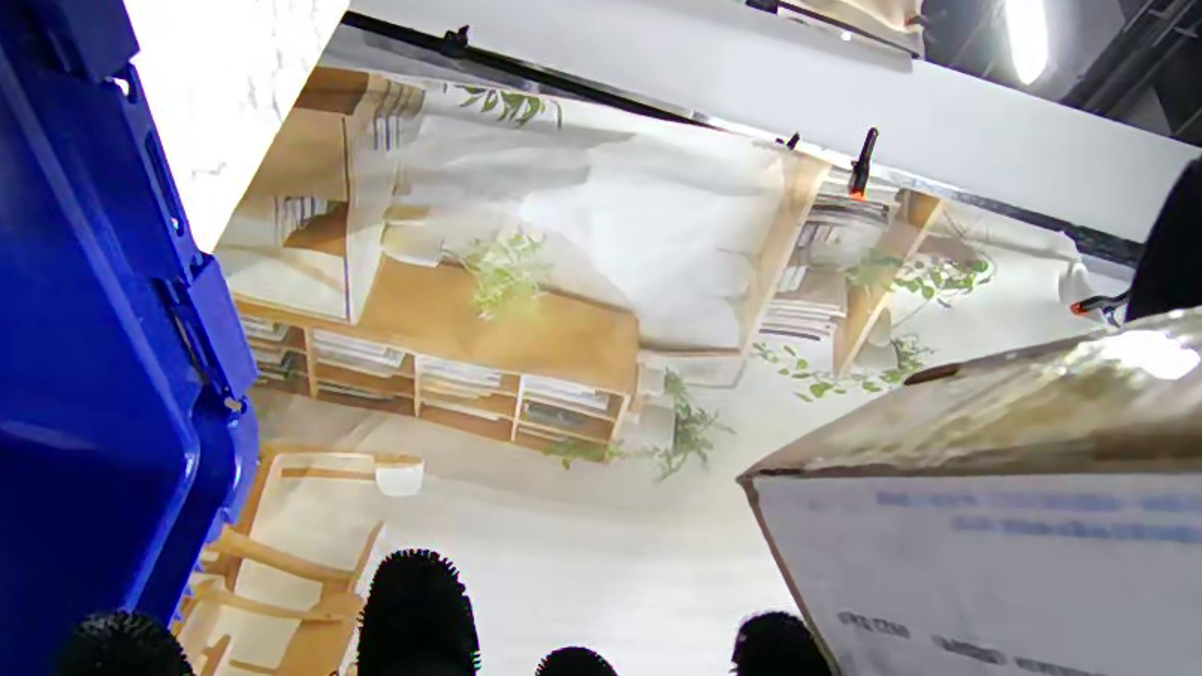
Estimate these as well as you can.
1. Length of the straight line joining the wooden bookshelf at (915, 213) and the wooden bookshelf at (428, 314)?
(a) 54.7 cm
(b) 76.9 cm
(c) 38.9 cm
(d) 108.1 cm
(b)
